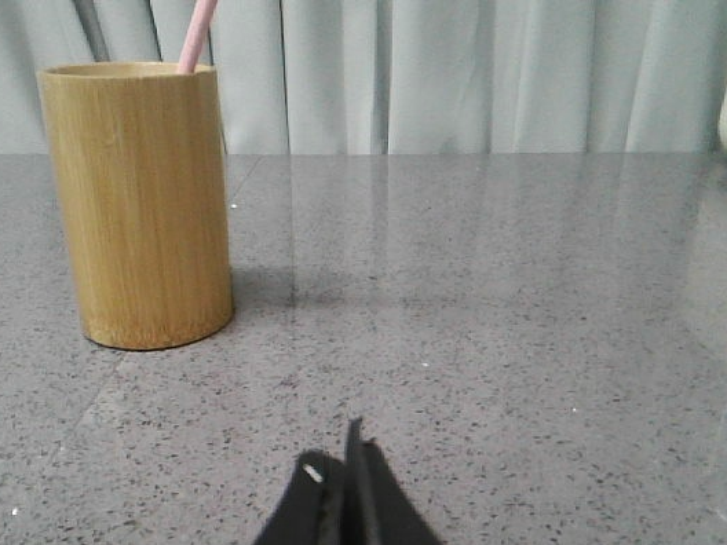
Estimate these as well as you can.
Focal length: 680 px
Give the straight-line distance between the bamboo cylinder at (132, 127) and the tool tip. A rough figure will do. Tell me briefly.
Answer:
Around 0.23 m, I'd say.
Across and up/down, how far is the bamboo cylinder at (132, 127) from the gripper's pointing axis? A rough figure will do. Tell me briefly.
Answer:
Go 0.09 m left and 0.04 m up.
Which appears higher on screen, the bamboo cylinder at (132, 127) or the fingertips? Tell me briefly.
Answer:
The bamboo cylinder at (132, 127) is higher in the picture.
